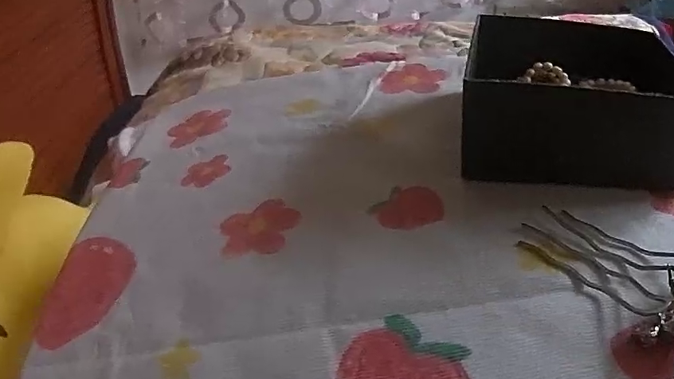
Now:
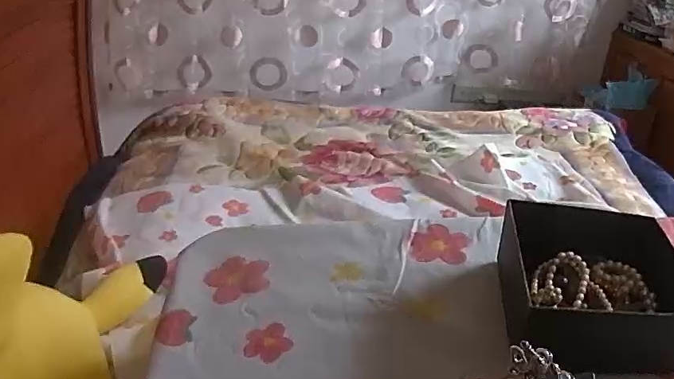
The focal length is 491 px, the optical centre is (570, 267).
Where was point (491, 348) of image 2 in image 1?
[440, 160]
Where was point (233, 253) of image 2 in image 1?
[202, 109]
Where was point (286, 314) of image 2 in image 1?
[232, 146]
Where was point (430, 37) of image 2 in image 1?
out of view
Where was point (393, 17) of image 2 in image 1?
out of view
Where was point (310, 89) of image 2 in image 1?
[346, 20]
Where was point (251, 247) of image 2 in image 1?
[220, 102]
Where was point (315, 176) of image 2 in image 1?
hidden
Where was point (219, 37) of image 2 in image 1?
out of view
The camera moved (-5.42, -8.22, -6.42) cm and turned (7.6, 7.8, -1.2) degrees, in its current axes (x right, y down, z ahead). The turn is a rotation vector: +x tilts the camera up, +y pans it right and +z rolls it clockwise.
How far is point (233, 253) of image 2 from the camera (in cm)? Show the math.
Match in image 1: (202, 109)
Lens distortion: too large to triangulate
Depth by eye ≈ 32.2 cm
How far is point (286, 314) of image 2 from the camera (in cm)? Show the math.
Match in image 1: (232, 146)
Lens distortion: too large to triangulate
Depth by eye ≈ 29.4 cm
